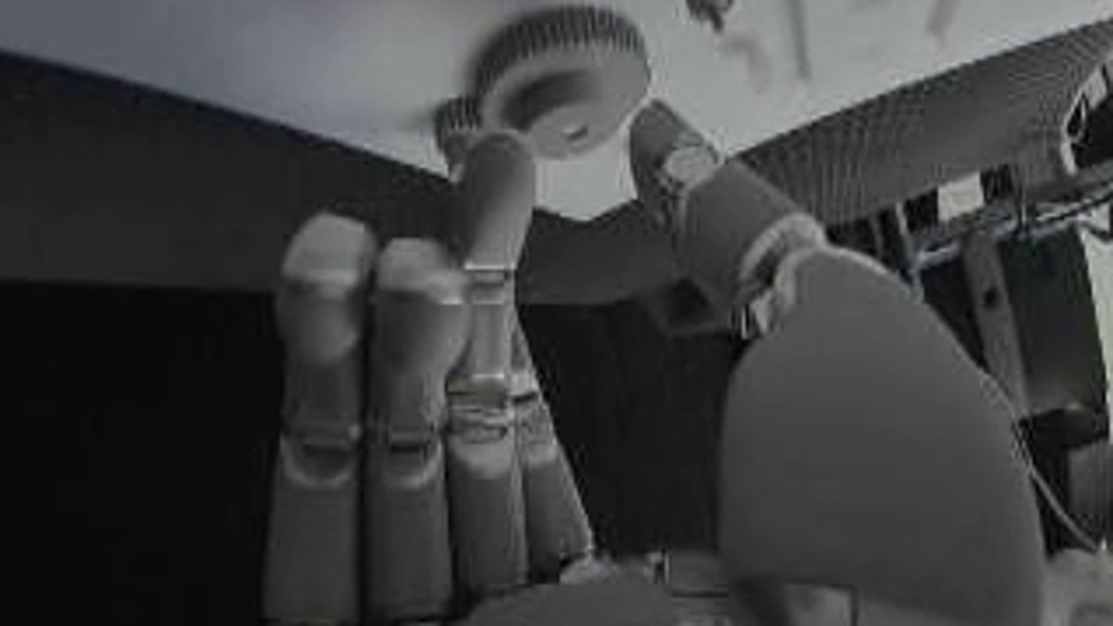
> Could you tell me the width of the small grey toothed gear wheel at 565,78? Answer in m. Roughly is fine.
roughly 0.06 metres
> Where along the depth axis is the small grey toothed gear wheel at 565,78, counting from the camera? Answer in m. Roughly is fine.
roughly 0.14 metres
